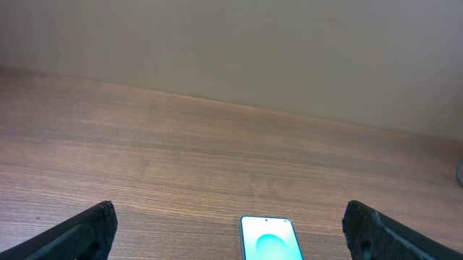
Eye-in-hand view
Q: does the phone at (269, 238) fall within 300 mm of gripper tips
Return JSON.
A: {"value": true}
